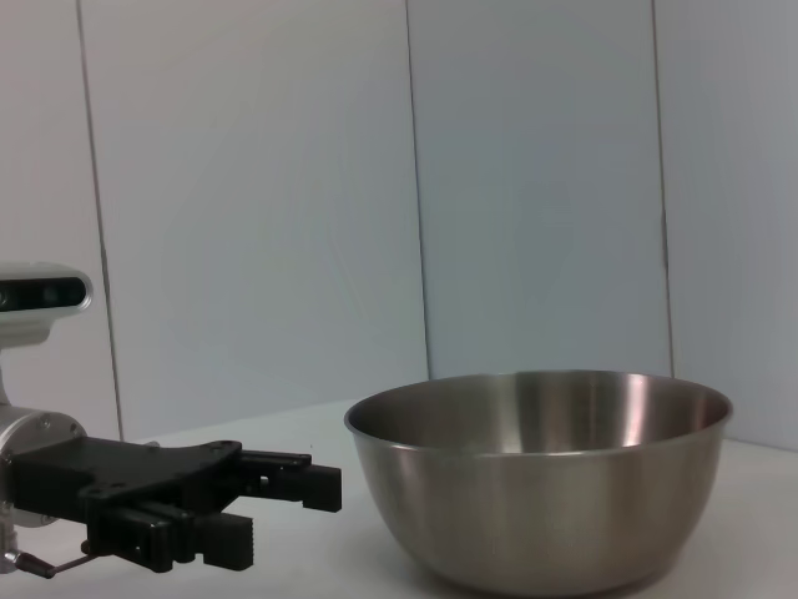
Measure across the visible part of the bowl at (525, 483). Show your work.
Physical size ≈ 18.2 cm
Opposite edges: (370, 488), (714, 479)
Apparent size = √((714 - 370)² + (488 - 479)²) = 344 px
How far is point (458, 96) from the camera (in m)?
0.940
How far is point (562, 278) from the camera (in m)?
0.822
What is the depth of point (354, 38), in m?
0.966
